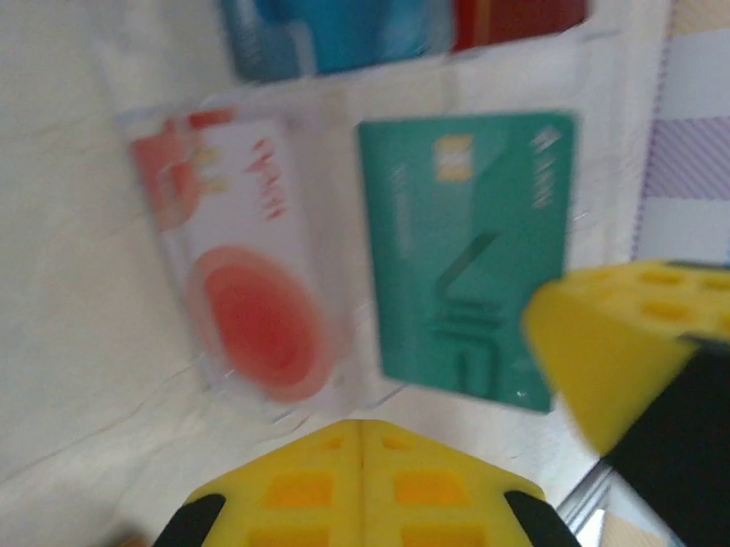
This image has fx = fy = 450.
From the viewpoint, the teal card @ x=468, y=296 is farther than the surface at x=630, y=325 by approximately 3.4 cm.
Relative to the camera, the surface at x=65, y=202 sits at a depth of 12.2 cm.
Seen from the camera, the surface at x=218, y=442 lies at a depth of 16.9 cm.
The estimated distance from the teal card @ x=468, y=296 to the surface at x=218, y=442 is 11.0 cm.
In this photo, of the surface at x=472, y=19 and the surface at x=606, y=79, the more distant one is the surface at x=606, y=79.
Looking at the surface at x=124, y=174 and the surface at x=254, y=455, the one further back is the surface at x=254, y=455.
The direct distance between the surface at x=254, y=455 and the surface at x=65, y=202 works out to 11.8 cm.
